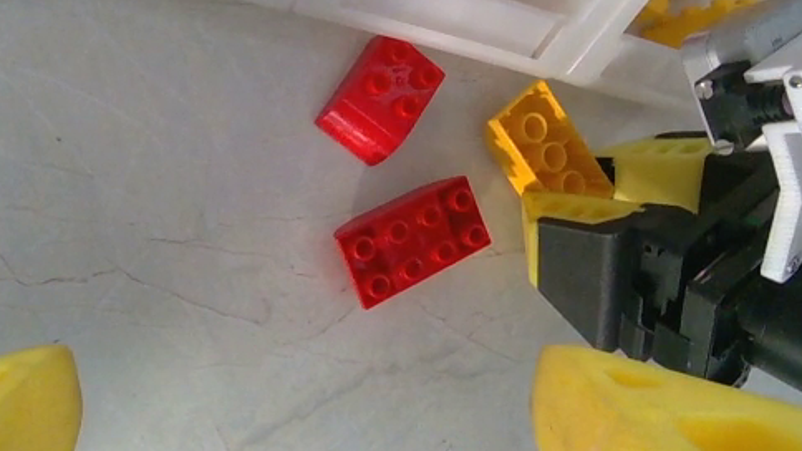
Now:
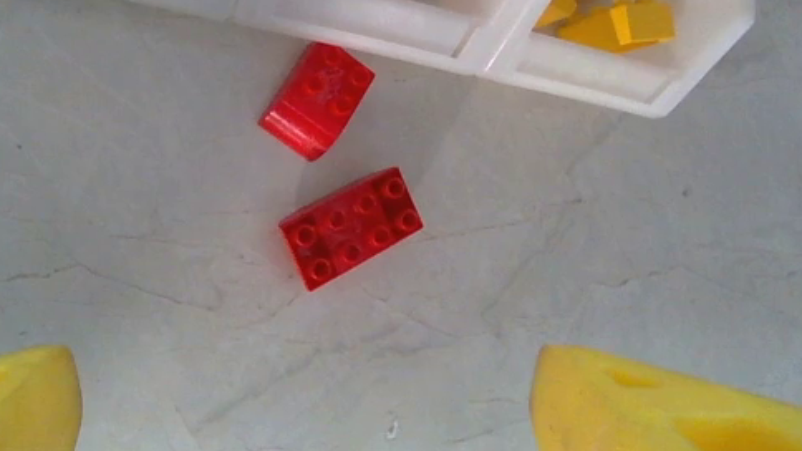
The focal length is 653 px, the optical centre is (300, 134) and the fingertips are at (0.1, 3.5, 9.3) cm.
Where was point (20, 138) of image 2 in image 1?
[60, 130]
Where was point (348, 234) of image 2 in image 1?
[410, 249]
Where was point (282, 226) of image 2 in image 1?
[338, 236]
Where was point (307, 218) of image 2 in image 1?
[365, 229]
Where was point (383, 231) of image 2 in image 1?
[448, 246]
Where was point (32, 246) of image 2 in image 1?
[68, 247]
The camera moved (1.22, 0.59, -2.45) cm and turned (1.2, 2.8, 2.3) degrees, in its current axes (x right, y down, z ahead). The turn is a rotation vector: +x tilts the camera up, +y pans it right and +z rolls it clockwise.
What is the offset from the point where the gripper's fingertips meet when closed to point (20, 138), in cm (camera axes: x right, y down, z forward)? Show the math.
In image 1: (60, 130)
Lens distortion: small
Without the rotation = (60, 130) rotated by (-1.2, -2.8, -2.3) degrees = (23, 154)
Shift in y = 154 - 138 = 16 px
Pixels from centre = 154 - 134 = 20 px
Depth = (focal length * move down - pixels from centre * move ahead) / shift = (653 * 0.59 - 20 * (-2.45)) / 16 = (385.27 - (-49)) / 16 = 434.27 / 16 = 27.1 cm
Right of the camera = (x - centre x) * depth / focal length = (20 - 300) * 27.1 / 653 = -11.6 cm
Down from the camera = (y - centre y) * depth / focal length = (138 - 134) * 27.1 / 653 = 0.2 cm
Offset = (right, down, depth) - fingertips = (-11.6, 0.2, 27.1) - (0.1, 3.5, 9.3) = (-11.7, -3.3, 17.8) cm
Would closing now pinch that exact spot? no
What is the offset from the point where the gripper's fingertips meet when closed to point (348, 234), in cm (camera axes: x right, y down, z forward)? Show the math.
In image 1: (410, 249)
Lens distortion: small
Without the rotation = (410, 249) rotated by (-1.2, -2.8, -2.3) degrees = (383, 258)
Shift in x = 383 - 348 = 35 px
Pixels from centre = 383 - 300 = 83 px
Depth = (focal length * move right - pixels from centre * move ahead) / shift = (653 * 1.22 - 83 * (-2.45)) / 35 = (796.66 - (-203.35)) / 35 = 1000.01 / 35 = 28.6 cm
Right of the camera = (x - centre x) * depth / focal length = (348 - 300) * 28.6 / 653 = 2.1 cm
Down from the camera = (y - centre y) * depth / focal length = (234 - 134) * 28.6 / 653 = 4.4 cm
Offset = (right, down, depth) - fingertips = (2.1, 4.4, 28.6) - (0.1, 3.5, 9.3) = (2.0, 0.9, 19.3) cm
Would closing now pinch that exact spot? no
